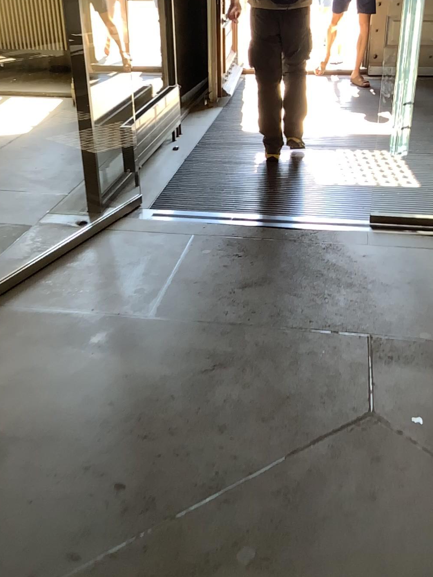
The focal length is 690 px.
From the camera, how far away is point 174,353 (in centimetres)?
261

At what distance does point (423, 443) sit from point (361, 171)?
2555mm

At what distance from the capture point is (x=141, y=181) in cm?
426

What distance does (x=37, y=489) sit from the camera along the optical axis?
6.62ft

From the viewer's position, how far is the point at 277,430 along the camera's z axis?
2217 millimetres

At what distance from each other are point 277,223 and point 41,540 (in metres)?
2.21

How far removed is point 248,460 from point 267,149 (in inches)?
107

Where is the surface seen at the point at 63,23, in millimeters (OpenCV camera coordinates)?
(-778, -1352, 3434)

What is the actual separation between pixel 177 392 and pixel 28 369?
57 cm

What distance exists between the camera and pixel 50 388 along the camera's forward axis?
243 centimetres

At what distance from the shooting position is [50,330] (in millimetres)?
2775

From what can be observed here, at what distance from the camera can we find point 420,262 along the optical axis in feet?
10.6

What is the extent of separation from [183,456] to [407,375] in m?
0.87

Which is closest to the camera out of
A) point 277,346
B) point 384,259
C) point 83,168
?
point 277,346

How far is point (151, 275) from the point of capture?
3170 mm

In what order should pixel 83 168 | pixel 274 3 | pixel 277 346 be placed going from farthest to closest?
pixel 274 3, pixel 83 168, pixel 277 346

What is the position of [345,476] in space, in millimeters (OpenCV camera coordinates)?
(373, 540, 2028)

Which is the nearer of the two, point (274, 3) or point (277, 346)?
point (277, 346)

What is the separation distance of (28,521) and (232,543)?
0.56m

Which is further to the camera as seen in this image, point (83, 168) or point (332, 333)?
point (83, 168)

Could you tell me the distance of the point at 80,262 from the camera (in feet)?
10.9

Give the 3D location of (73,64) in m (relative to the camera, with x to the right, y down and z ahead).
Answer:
(-0.74, -1.15, 3.48)
